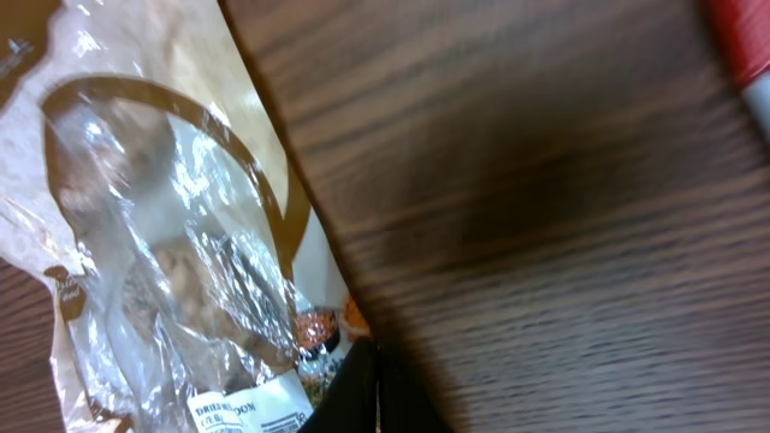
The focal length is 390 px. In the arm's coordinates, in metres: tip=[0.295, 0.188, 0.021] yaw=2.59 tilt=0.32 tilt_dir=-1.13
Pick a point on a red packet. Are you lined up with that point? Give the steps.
Red packet: pixel (745, 49)
Going straight down, the gripper lands at: (405, 305)
Error right in the picture ≈ 0.071 m
Error up in the picture ≈ 0.070 m
Picture right, in the arm's axes = (cos(yaw), sin(yaw)) = (cos(2.59), sin(2.59)) = (-0.852, 0.524)
Picture up, in the arm's axes = (-sin(yaw), cos(yaw)) = (-0.524, -0.852)
Move = error right · picture right + error up · picture up = 0.071 · (-0.852, 0.524) + 0.070 · (-0.524, -0.852) = (-0.097, -0.022) m
Goal = tip + move = (0.295, 0.188) + (-0.097, -0.022) = (0.198, 0.166) m
Distance to move = √((-0.097)² + (-0.022)²) = 0.099 m
Lined up (within 0.02 m)? 0.099 ≥ 0.02, so no
